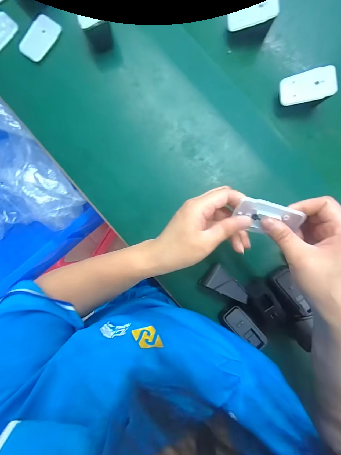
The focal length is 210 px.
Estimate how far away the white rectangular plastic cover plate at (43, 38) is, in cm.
33.8
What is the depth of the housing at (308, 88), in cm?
31.4
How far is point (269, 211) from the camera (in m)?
0.220
